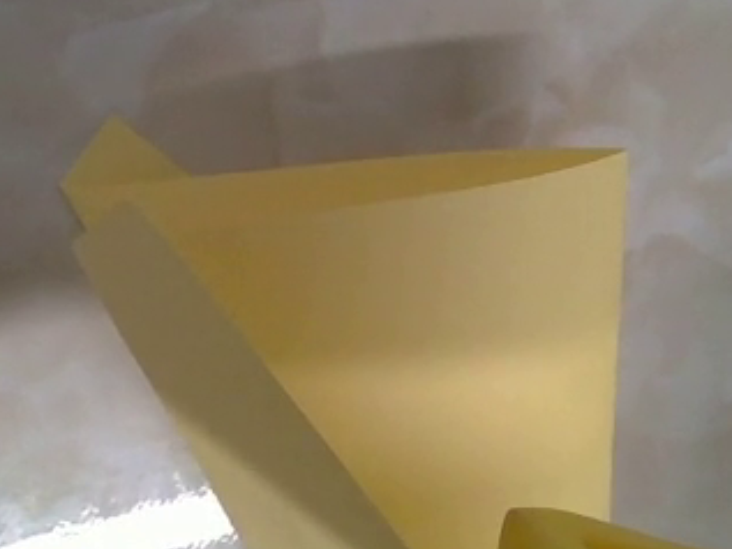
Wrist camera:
the surface at x=335, y=12 depth estimate ... 134 millimetres
the plane at x=432, y=351 depth estimate ... 125 millimetres
distance camera to the surface at x=359, y=370 ... 121 millimetres
camera depth of the surface at x=213, y=93 ... 128 millimetres
depth at the surface at x=668, y=469 ... 182 millimetres
range to the surface at x=513, y=153 ... 129 millimetres
